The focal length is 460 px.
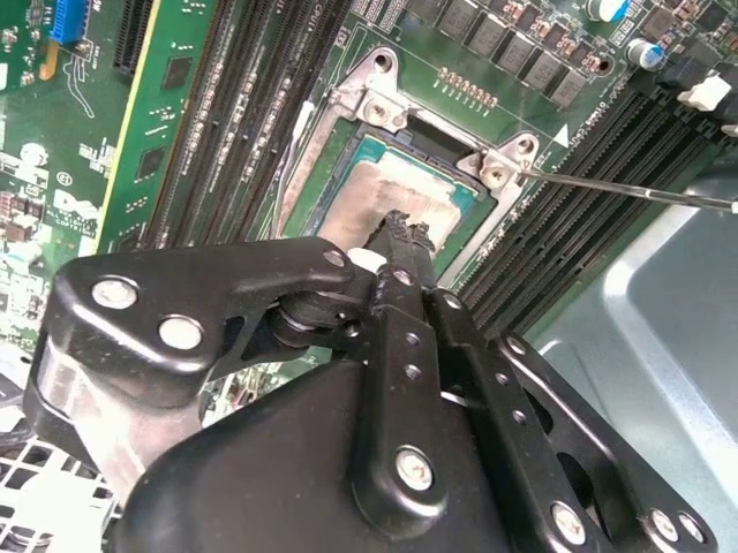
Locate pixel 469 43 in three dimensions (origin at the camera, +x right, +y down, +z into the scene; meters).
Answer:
(0.030, -0.067, 0.132)

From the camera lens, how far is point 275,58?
0.14 metres

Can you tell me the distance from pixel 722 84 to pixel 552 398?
104mm

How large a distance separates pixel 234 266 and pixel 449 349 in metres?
0.05

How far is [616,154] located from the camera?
0.16 metres

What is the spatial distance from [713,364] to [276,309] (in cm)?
13.3

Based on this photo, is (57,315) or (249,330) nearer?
(57,315)

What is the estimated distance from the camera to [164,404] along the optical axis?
0.07 metres

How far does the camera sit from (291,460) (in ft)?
0.20

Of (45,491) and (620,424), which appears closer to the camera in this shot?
(620,424)

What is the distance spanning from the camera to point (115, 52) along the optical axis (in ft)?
0.43

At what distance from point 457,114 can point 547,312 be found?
0.10 metres

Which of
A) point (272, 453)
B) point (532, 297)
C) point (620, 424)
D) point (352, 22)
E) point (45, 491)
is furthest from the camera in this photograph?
point (45, 491)

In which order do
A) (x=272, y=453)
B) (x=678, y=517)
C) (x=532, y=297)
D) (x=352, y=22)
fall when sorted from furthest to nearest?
1. (x=532, y=297)
2. (x=352, y=22)
3. (x=678, y=517)
4. (x=272, y=453)

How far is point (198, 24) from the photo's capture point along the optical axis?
0.12 metres

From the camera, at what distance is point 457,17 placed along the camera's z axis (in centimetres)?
12.7

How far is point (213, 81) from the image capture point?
14.2cm

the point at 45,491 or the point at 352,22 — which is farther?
the point at 45,491

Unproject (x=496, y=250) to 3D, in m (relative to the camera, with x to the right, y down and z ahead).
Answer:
(0.051, -0.009, 0.180)

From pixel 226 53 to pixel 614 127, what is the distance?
127mm

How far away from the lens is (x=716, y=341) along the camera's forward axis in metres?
0.14

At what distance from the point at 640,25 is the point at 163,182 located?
0.16 metres

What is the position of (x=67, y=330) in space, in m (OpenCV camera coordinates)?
(-0.042, 0.008, 0.063)
